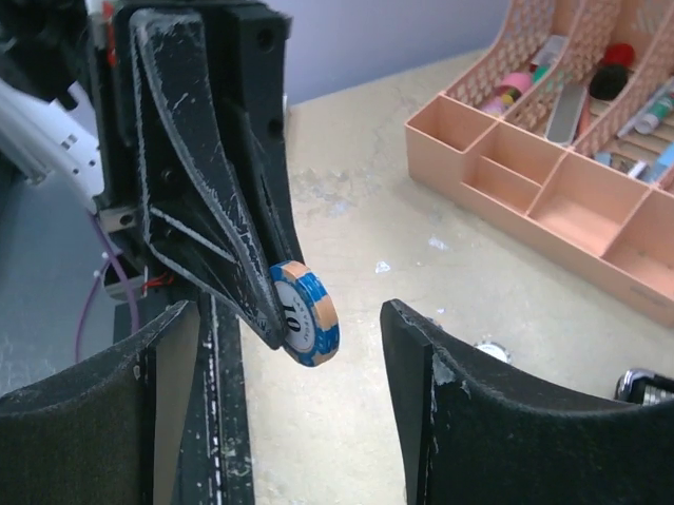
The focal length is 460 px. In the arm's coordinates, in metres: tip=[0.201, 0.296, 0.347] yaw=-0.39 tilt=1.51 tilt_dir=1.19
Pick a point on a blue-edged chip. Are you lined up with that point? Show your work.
Blue-edged chip: at (309, 309)
Where the gripper would land if lowered straight down: (299, 324)
Error right in the image ≈ 0.006 m
Error up in the image ≈ 0.002 m
Image right, in the arm's axes = (cos(yaw), sin(yaw)) = (cos(-0.39), sin(-0.39)) = (0.925, -0.380)
Image up, in the arm's axes = (-sin(yaw), cos(yaw)) = (0.380, 0.925)
Move = error right × image right + error up × image up = 0.006 × (0.925, -0.380) + 0.002 × (0.380, 0.925) = (0.006, 0.000) m
Target = tip + move = (0.201, 0.296) + (0.006, 0.000) = (0.207, 0.296) m
Length of the move = √(0.006² + 0.000²) = 0.006 m
Lined up (within 0.02 m)? 0.006 < 0.02, so yes
